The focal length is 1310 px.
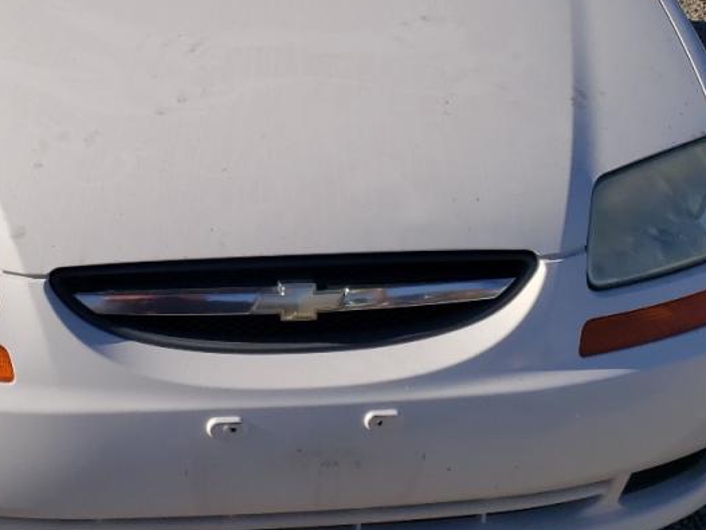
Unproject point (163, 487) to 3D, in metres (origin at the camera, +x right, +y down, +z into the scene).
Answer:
(-0.27, 0.32, 1.89)

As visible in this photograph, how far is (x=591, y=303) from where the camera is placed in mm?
2006

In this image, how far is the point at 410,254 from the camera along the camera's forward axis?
1.95 m

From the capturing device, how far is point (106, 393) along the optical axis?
1.84 m

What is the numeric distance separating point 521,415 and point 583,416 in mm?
101

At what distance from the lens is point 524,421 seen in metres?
1.96

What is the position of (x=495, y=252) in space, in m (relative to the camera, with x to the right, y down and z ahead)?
(0.21, -0.02, 1.98)

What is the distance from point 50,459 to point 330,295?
0.47 metres

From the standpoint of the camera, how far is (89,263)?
188 centimetres

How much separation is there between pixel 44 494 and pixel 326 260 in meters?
0.53

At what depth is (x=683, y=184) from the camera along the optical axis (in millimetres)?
2182

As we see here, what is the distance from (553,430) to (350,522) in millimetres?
335

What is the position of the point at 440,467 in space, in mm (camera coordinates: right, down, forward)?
(125, 293, 1960)

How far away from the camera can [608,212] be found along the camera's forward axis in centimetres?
208

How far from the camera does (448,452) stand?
1.95 meters

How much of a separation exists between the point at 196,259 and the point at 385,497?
449 mm

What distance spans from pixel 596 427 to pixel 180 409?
2.04 ft

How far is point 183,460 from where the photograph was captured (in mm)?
1872
